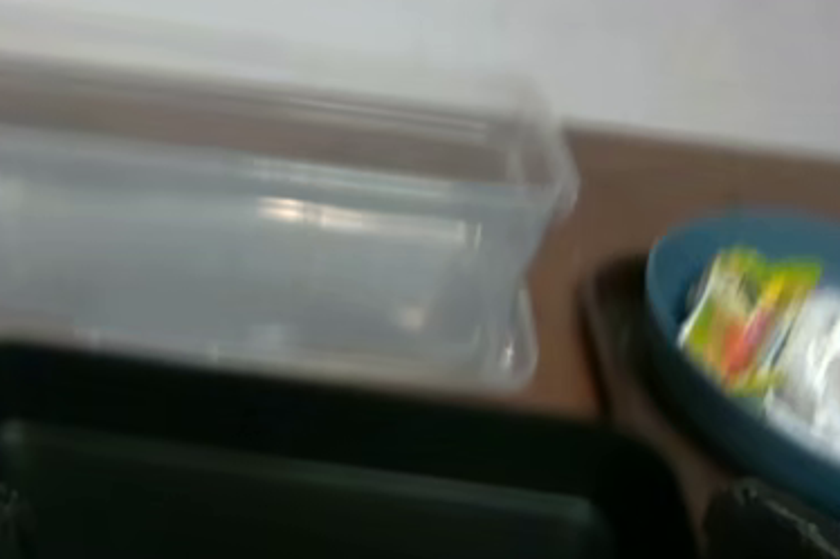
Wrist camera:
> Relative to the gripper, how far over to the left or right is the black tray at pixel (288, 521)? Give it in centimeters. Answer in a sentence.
To line the gripper up with the black tray at pixel (288, 521), it needs to move 2.8 centimetres to the left.
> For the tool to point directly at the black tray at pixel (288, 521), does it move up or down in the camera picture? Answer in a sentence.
To point right at the black tray at pixel (288, 521), the image-frame shift for the gripper is down.
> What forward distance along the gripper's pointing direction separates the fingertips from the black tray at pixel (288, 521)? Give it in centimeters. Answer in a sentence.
Measured along the approach axis, the fingertips are short of the black tray at pixel (288, 521) by 12.8 centimetres.
